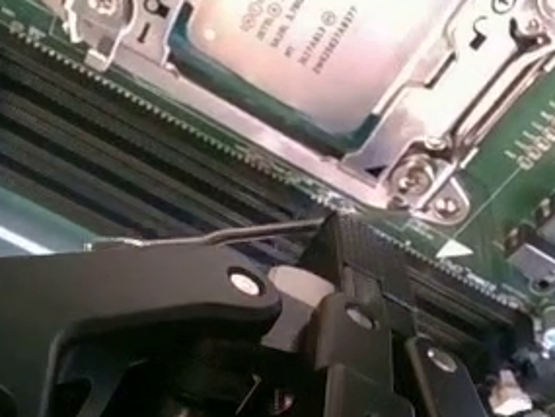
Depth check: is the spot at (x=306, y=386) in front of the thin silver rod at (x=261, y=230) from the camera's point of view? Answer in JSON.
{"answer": true}

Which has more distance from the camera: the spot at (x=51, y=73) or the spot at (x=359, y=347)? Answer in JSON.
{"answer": "spot at (x=51, y=73)"}

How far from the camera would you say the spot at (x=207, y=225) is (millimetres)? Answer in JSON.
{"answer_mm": 181}

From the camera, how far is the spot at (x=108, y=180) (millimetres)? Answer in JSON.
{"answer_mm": 181}

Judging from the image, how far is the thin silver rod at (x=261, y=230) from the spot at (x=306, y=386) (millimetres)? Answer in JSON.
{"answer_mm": 77}

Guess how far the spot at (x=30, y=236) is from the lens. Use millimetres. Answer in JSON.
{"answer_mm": 191}

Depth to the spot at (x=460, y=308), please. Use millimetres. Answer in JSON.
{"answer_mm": 184}

